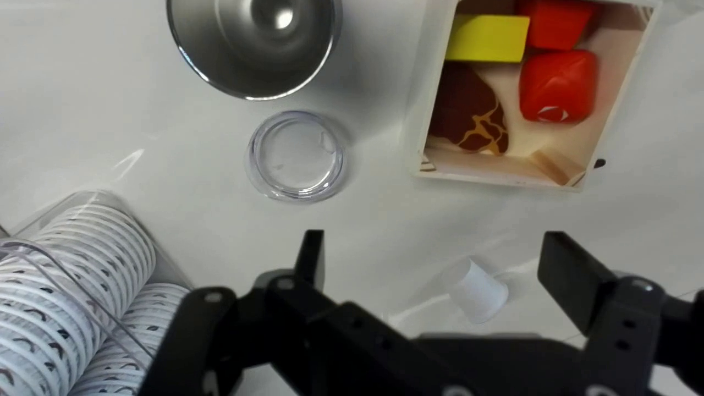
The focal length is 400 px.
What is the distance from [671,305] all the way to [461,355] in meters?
0.07

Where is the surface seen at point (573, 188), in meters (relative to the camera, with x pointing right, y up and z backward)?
(0.162, 0.008, -0.298)

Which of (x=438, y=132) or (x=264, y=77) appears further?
(x=438, y=132)

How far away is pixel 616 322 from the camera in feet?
0.30

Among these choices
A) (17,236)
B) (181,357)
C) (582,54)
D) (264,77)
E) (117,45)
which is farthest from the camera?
(17,236)

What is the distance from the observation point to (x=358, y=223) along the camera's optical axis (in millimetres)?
372

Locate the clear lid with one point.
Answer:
[297, 157]

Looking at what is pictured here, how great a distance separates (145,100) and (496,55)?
263 mm

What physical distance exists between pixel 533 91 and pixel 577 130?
53mm

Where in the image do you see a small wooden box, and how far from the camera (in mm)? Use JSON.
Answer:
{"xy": [495, 170], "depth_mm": 310}

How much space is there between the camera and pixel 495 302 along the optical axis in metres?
0.39

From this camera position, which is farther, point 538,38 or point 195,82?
point 195,82

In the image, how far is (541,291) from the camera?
16.61 inches

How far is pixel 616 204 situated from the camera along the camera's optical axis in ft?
1.25

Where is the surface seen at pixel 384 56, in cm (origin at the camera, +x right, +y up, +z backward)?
(2.3, 11.0, -30.8)

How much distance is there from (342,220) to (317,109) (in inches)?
4.10

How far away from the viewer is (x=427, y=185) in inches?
14.13

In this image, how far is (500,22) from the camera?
0.894 feet

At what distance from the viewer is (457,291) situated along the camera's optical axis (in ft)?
1.29

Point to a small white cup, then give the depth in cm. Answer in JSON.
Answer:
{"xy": [478, 294], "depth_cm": 38.7}
